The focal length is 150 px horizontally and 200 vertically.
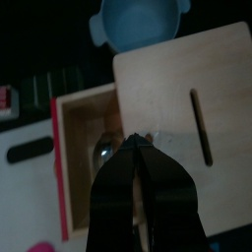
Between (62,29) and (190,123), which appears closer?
(190,123)

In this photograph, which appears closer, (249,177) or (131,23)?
(249,177)

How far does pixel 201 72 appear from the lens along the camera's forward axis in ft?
0.480

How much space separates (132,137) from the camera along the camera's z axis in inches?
5.25

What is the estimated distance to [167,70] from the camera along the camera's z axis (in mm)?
147

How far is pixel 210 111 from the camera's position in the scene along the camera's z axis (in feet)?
0.458

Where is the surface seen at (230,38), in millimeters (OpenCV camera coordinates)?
(106, -66, 153)

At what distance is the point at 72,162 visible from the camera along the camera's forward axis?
16.4 cm

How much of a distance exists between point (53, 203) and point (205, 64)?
243 mm

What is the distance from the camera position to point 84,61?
27.3 centimetres

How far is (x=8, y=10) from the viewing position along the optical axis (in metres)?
0.299

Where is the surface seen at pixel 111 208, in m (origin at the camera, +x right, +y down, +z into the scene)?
(-0.006, 0.028, 0.070)

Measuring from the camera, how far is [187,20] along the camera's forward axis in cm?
28.3

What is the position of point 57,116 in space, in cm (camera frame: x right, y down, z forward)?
(-6.9, -0.7, 15.6)

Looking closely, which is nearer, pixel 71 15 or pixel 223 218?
pixel 223 218

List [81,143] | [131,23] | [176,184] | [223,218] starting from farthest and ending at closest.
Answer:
[131,23], [81,143], [223,218], [176,184]

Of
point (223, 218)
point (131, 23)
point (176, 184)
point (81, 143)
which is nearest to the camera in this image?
point (176, 184)

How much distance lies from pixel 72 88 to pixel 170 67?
0.142m

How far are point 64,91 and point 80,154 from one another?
7.7 cm

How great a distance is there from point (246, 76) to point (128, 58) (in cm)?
11.3

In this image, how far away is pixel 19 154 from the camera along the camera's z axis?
248mm

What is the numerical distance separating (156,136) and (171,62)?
57 mm
